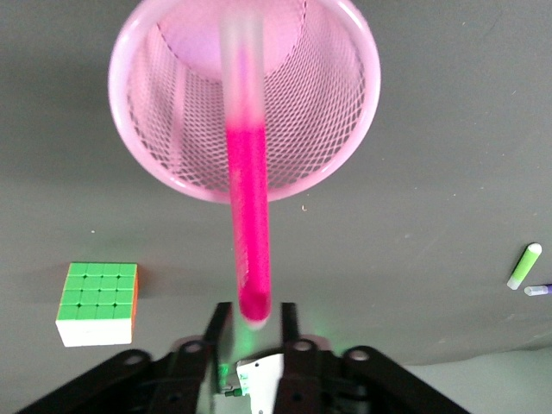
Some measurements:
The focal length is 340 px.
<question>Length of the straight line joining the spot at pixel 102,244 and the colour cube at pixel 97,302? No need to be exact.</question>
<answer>2 inches.</answer>
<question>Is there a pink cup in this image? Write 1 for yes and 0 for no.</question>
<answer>1</answer>
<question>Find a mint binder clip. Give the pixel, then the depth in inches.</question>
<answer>Mint binder clip not found.</answer>
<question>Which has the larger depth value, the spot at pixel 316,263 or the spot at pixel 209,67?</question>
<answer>The spot at pixel 316,263.</answer>
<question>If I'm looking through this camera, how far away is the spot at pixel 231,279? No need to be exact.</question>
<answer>15 inches.</answer>
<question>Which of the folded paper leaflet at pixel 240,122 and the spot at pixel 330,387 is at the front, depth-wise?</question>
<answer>No folded paper leaflet in view.</answer>
